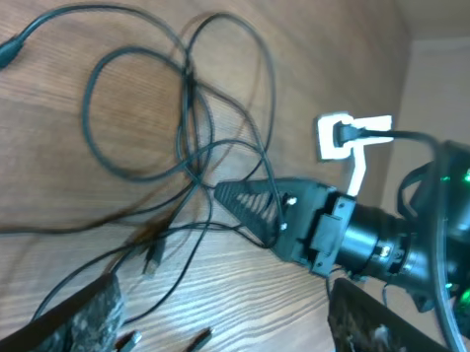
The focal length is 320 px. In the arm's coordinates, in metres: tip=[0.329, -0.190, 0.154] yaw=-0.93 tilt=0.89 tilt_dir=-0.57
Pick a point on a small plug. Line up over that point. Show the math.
Small plug: pixel (4, 53)
Spot straight below the gripper: (30, 197)
Offset right in the image ≈ -0.007 m
Offset up in the image ≈ 0.086 m
Image right, in the arm's axes = (cos(yaw), sin(yaw)) = (cos(-0.93), sin(-0.93)) = (0.598, -0.802)
Image up, in the arm's axes = (-sin(yaw), cos(yaw)) = (0.802, 0.598)
Move = offset right × image right + offset up × image up = -0.007 × (0.598, -0.802) + 0.086 × (0.802, 0.598) = (0.065, 0.057) m
Goal = tip + move = (0.329, -0.190) + (0.065, 0.057) = (0.394, -0.133) m
Length of the move = √(0.065² + 0.057²) = 0.086 m
Lined up before moving (within 0.02 m)? 0.086 ≥ 0.02, so no
